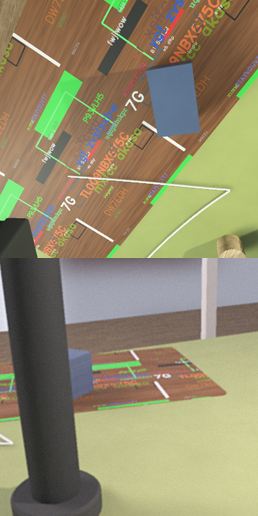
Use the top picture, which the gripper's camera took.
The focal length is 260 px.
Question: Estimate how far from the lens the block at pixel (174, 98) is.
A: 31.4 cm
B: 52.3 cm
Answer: A: 31.4 cm

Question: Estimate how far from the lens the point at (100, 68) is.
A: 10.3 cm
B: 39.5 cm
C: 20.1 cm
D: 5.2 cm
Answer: B: 39.5 cm

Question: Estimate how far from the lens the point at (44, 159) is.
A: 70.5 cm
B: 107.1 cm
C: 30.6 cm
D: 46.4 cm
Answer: D: 46.4 cm

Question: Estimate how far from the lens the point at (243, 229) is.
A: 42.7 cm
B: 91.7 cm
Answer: A: 42.7 cm

